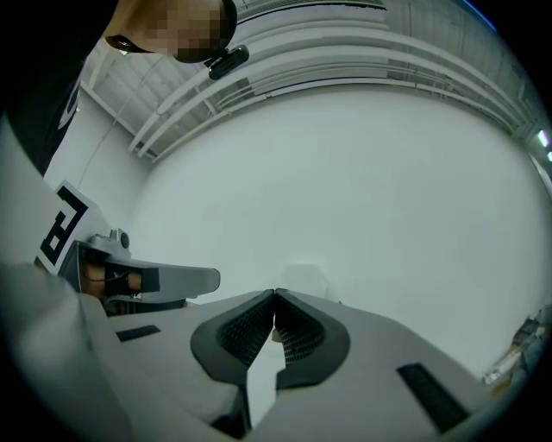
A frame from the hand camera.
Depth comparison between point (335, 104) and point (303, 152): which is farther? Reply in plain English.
Point (335, 104), I'd say.

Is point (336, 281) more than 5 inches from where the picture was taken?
yes

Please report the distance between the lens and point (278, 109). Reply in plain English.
It's roughly 32.3 inches from the lens.

